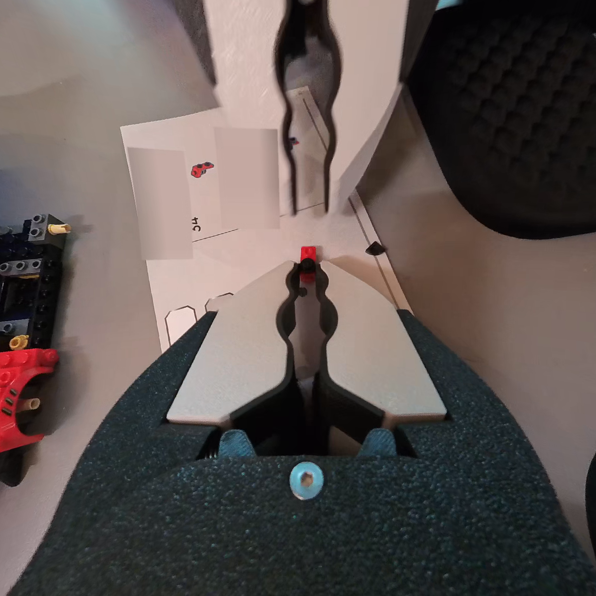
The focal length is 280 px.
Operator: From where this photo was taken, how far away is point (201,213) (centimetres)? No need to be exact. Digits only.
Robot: 17
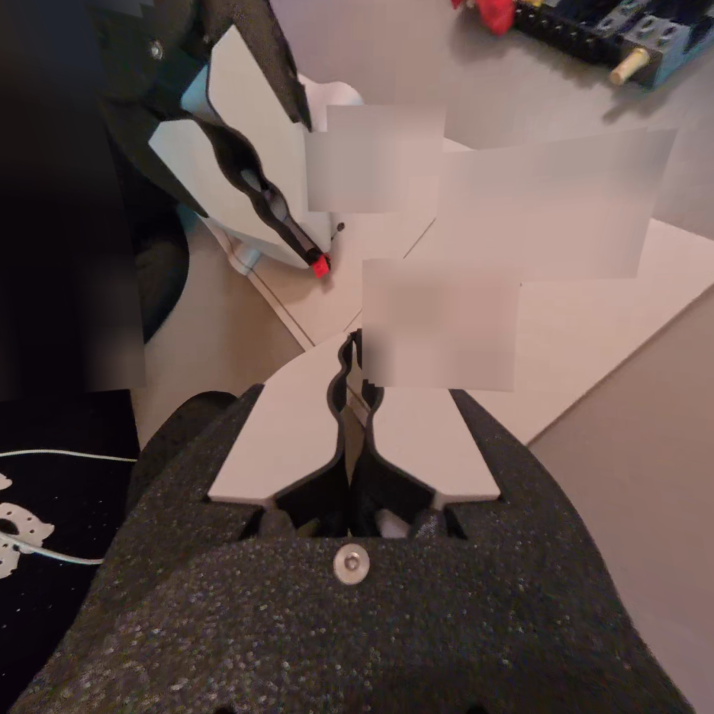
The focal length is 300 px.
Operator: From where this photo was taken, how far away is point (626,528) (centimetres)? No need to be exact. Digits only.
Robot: 9
